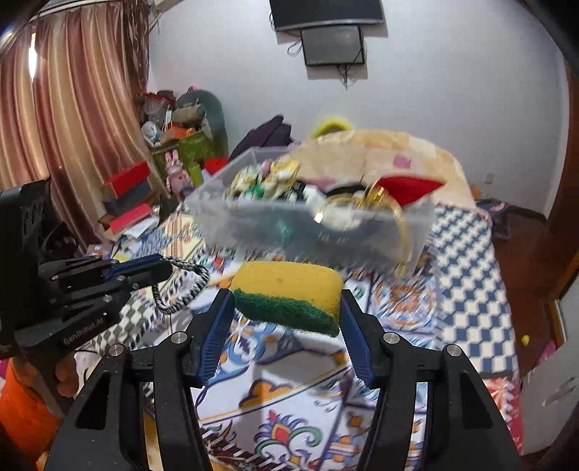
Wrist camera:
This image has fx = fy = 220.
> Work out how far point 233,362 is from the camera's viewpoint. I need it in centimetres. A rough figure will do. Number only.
16
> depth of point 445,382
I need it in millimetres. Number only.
47
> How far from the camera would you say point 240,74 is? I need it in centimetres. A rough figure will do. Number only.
137
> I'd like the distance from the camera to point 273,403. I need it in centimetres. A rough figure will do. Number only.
13
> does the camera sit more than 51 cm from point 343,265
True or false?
false
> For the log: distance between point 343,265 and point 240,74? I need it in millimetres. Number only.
1782
